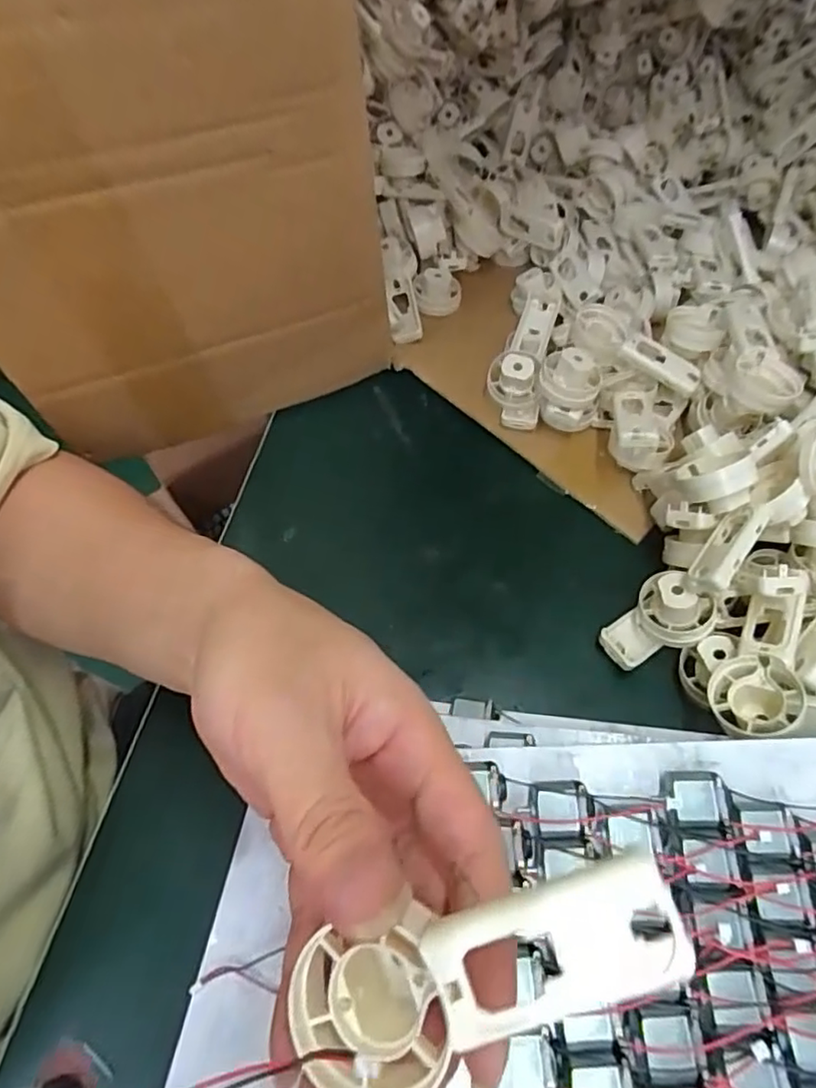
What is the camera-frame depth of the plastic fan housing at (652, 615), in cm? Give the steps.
Opposite edges: (688, 575), (609, 659)
Physical span across the view ≈ 6.2 cm
Span in the image = sqrt((688 - 609)^2 + (659 - 575)^2) = 115 px
Focal length ≈ 590 px
Depth = focal length * physical span / span in the image = 590 * 6.2 / 115 = 31.8 cm
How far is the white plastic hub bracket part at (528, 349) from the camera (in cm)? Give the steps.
Opposite edges: (538, 296), (503, 405)
Physical span across the view ≈ 8.2 cm
Span in the image = sqrt((538 - 503)^2 + (405 - 296)^2) = 114 px
Depth = focal length * physical span / span in the image = 590 * 8.2 / 114 = 42.4 cm
